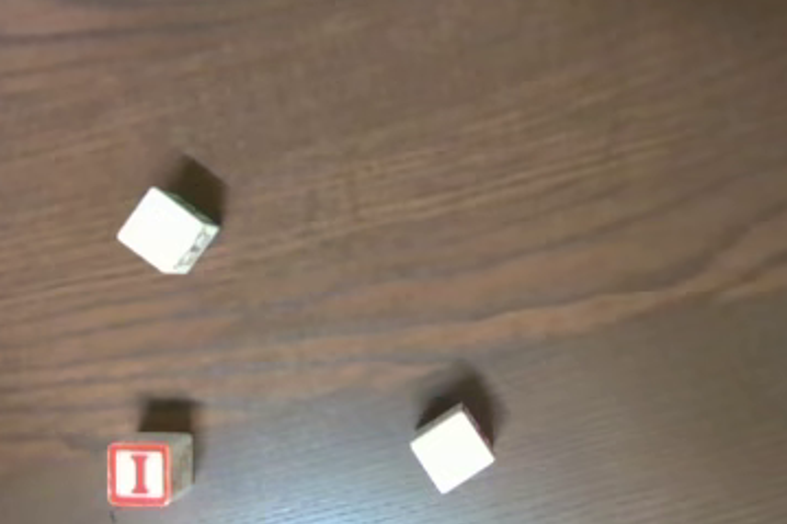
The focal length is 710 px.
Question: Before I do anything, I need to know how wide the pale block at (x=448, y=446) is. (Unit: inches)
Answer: roughly 1.3 inches

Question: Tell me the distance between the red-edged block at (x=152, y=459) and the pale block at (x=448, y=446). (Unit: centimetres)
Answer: It comes to 14.3 centimetres.

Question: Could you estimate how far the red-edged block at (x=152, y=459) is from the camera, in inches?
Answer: It's about 13.5 inches away.

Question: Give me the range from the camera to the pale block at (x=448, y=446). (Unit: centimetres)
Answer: Somewhere near 34.4 centimetres.

